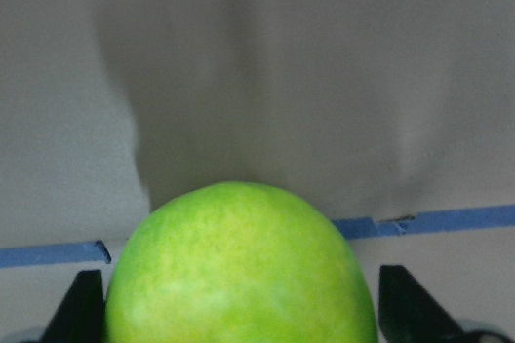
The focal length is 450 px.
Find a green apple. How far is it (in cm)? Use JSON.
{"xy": [236, 265], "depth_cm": 12.8}
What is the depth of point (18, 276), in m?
0.189
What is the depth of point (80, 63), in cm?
14.8
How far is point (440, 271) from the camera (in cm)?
17.4
